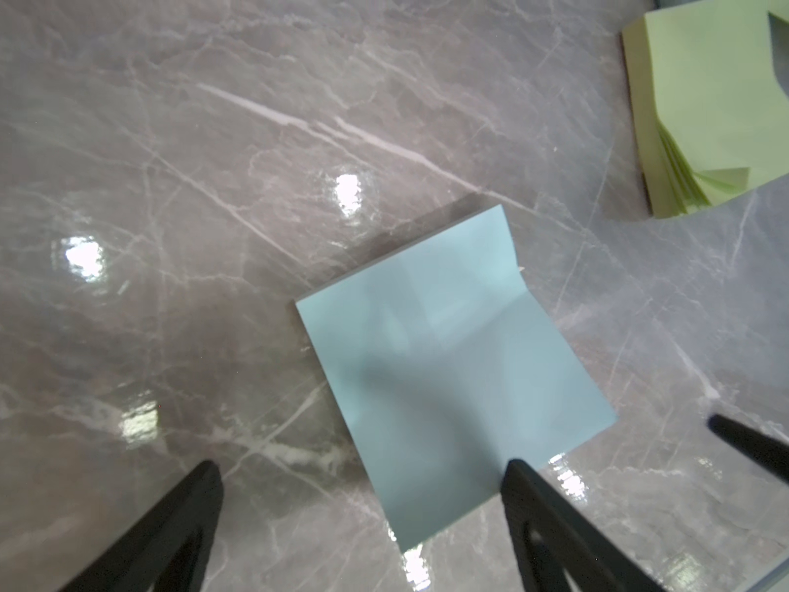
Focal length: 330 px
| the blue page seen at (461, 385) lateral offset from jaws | Right 3.1 centimetres. |
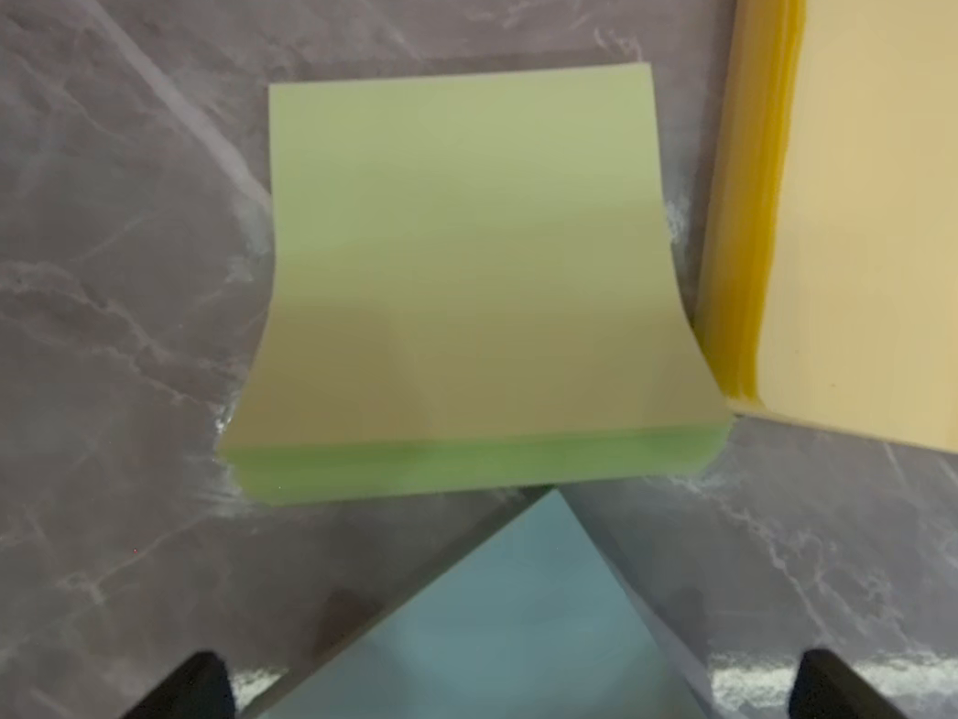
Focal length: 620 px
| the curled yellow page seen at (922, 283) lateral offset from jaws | Right 7.7 centimetres. |
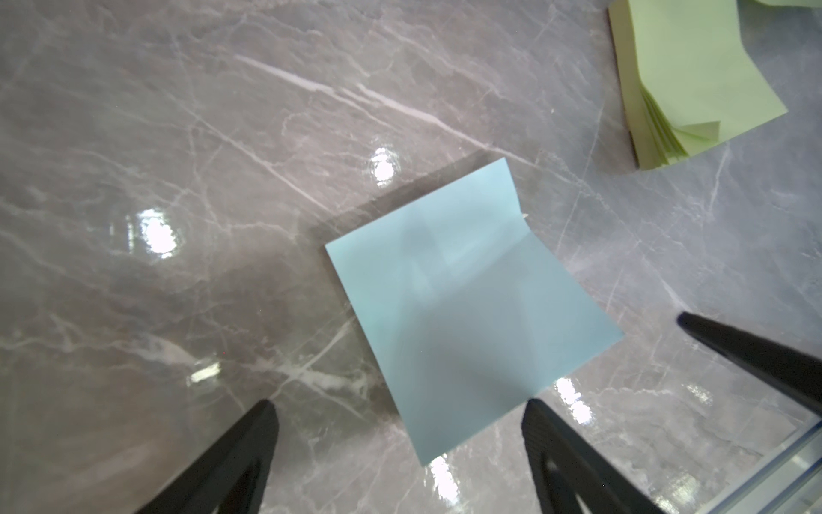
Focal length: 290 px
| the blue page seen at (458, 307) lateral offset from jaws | Right 2.1 centimetres. |
